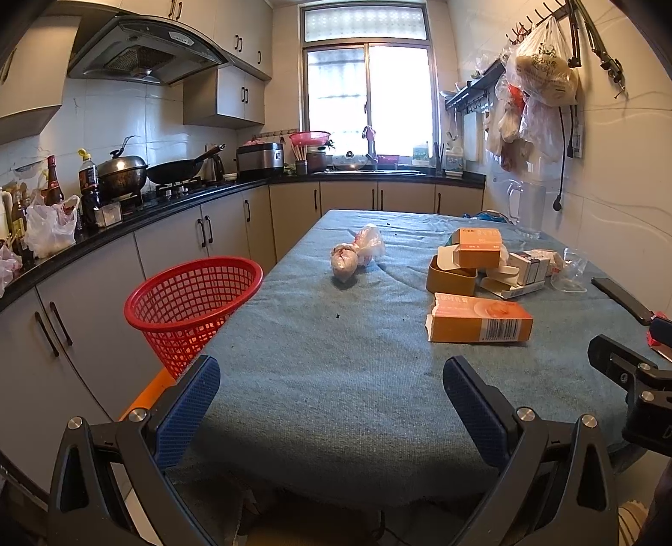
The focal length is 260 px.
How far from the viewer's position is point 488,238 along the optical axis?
30.1 centimetres

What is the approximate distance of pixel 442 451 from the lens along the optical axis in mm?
117

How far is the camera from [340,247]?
346 mm

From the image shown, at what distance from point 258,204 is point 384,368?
1.56m

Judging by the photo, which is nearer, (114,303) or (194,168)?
(114,303)

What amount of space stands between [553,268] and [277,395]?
0.43 metres

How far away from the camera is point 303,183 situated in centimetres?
166.2

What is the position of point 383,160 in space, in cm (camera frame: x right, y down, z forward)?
(37.9, -90.3, 196.1)

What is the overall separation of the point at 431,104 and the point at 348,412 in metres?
2.41

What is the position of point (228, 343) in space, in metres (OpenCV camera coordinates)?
(-0.098, 0.064, 0.219)

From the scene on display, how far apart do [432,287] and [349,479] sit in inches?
9.45

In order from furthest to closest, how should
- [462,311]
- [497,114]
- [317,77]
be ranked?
[317,77] → [497,114] → [462,311]

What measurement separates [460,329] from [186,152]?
6.373 ft

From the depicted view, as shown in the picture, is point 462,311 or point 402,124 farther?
point 402,124

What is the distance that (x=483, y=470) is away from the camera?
104 mm

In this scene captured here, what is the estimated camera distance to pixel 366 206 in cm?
165.8

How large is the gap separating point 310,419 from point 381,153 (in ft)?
7.34

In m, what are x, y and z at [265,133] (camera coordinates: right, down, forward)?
(-0.621, -1.244, 2.046)

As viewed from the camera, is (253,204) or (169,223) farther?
(253,204)

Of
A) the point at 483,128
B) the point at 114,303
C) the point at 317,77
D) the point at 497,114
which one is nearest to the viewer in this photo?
the point at 114,303

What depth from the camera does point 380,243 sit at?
1.190ft

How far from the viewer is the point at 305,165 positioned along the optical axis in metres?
1.66

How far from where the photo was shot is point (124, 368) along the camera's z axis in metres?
0.59
